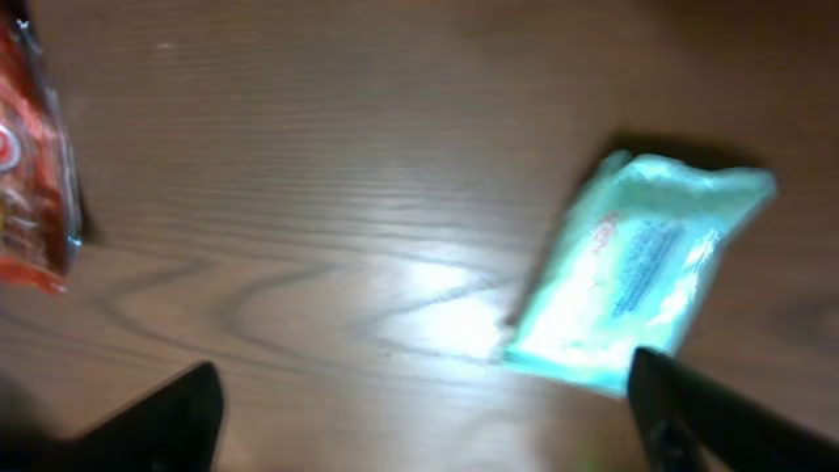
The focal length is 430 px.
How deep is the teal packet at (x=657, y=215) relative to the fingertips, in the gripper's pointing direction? Looks like 0.101 m.
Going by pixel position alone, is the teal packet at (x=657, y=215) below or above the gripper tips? In the frame, the teal packet at (x=657, y=215) is above the gripper tips.
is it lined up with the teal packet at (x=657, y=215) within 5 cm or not no
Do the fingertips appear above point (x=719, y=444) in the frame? Yes.
